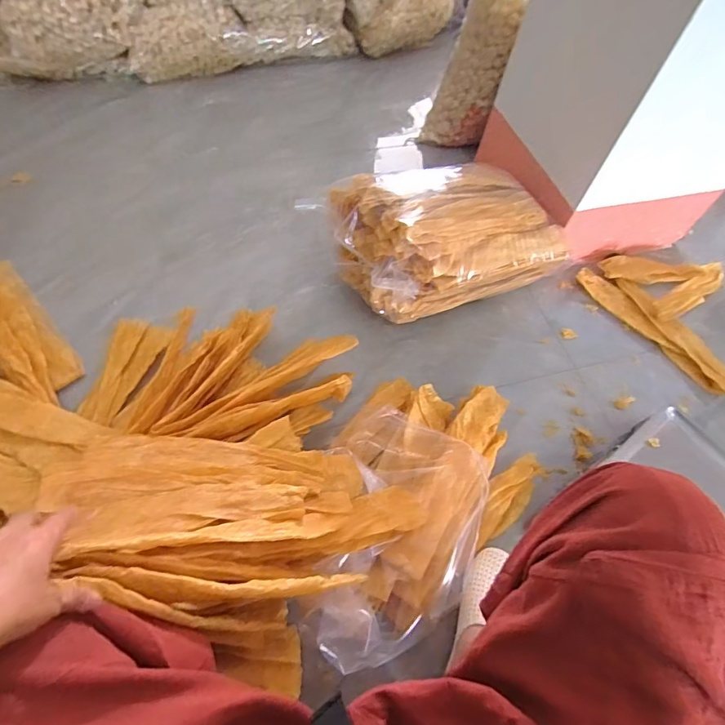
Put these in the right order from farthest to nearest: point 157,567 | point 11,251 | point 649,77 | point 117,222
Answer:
point 117,222, point 11,251, point 649,77, point 157,567

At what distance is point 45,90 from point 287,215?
2.560 ft

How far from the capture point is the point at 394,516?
0.664 metres

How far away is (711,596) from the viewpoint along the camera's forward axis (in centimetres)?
33.0

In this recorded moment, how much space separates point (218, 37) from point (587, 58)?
99.7cm

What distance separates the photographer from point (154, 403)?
737mm

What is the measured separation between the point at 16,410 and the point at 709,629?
2.904 ft

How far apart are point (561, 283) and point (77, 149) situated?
1.239m

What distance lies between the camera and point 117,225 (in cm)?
106.6

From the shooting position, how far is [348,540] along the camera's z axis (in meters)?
0.635

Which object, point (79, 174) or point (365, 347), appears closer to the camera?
point (365, 347)

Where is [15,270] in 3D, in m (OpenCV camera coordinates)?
(-0.703, -0.186, 0.941)

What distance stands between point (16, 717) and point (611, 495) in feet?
1.466

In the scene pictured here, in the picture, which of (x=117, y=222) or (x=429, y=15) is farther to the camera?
(x=429, y=15)

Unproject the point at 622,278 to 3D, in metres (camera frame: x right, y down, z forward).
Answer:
(0.590, -0.190, 1.055)

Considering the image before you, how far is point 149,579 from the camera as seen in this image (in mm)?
437

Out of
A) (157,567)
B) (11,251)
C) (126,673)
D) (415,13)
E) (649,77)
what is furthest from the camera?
(415,13)

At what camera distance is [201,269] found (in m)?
1.009

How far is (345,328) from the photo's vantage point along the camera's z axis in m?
0.963

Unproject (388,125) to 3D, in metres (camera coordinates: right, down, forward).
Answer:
(0.078, -0.720, 1.411)

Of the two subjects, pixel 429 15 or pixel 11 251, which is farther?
pixel 429 15

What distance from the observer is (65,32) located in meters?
1.171

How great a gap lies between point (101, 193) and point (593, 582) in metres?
1.248
